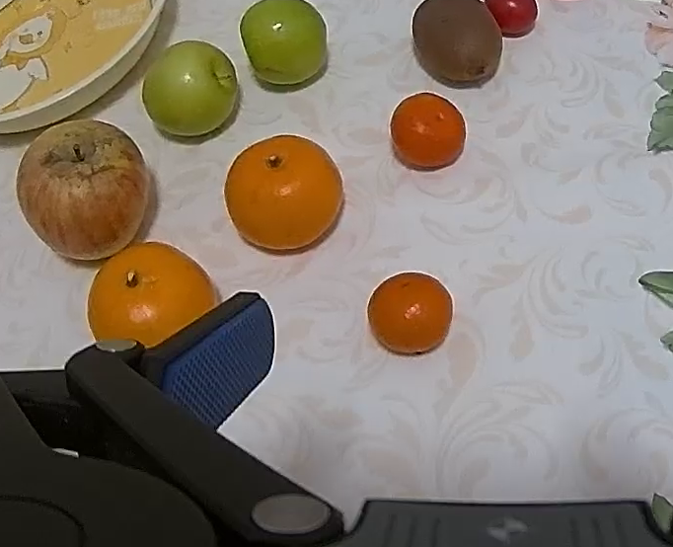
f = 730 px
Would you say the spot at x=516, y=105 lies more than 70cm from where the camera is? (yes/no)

No.

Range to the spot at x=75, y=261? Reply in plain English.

Depth: 39.4cm.

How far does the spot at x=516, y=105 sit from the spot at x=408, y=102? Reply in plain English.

It comes to 7.0cm.

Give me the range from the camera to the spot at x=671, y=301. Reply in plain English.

That's 32.2cm.

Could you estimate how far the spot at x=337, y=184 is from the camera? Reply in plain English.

36.1cm or so.

